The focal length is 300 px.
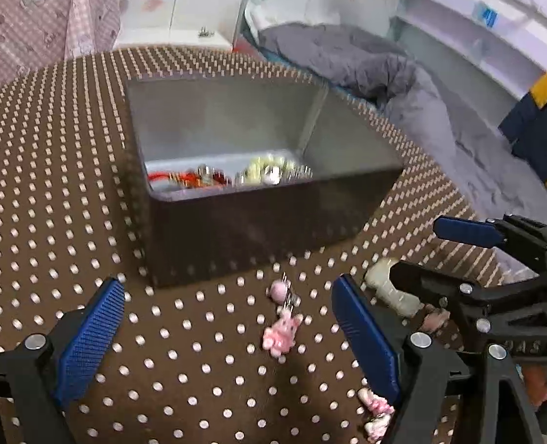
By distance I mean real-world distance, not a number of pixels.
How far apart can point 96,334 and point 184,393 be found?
0.057m

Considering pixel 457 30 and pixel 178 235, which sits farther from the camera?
pixel 457 30

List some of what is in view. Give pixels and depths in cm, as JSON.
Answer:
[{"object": "dark box", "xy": [255, 229], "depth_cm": 13.5}, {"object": "pink charm", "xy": [283, 322], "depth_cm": 14.7}]

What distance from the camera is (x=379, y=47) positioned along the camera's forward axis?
134.3 cm

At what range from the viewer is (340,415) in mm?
127

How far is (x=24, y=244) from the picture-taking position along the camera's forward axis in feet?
0.414

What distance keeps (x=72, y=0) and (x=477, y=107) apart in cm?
193.4

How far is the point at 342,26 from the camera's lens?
139.2 cm

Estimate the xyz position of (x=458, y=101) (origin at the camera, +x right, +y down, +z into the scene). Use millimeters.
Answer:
(879, -523, 1126)

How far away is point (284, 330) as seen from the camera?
144 millimetres

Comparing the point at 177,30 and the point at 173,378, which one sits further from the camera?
the point at 177,30

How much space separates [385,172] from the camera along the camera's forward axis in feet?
0.506

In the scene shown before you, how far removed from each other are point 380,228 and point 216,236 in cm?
14.7

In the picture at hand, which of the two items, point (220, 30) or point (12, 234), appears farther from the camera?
point (220, 30)

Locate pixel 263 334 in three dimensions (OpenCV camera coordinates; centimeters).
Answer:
(-0.4, 5.6, 14.3)

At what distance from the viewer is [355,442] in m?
0.119

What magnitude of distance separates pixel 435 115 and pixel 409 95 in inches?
5.67

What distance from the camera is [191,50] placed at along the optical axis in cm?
34.9
